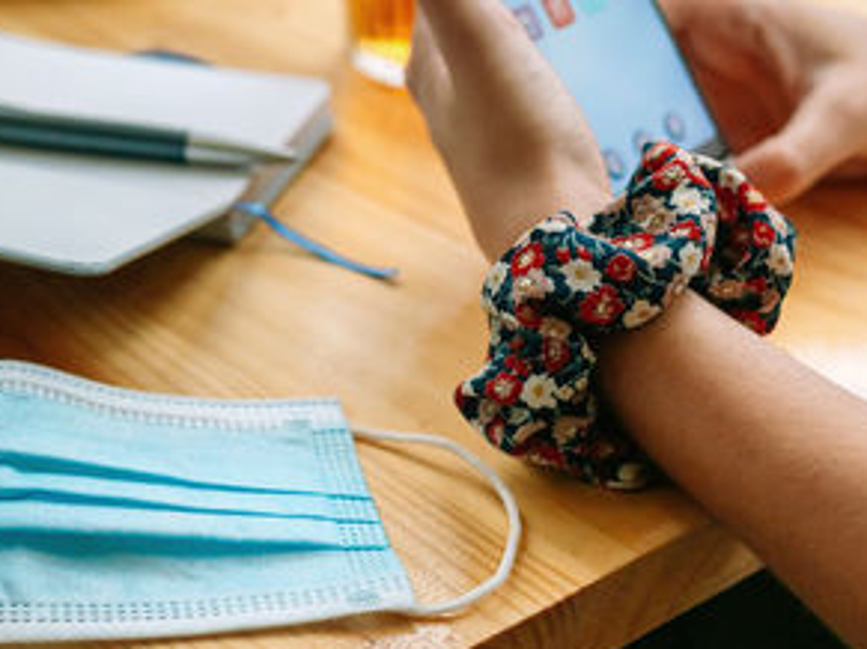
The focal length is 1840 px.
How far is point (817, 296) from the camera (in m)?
0.540
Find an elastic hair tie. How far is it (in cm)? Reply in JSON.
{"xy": [615, 299], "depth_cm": 45.5}
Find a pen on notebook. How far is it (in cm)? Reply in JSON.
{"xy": [72, 132], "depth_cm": 57.9}
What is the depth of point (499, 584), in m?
0.429
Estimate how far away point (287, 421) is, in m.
0.486
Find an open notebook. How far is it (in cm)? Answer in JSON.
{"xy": [37, 180], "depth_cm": 56.3}
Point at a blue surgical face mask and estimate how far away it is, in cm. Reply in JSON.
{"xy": [10, 525], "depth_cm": 43.0}
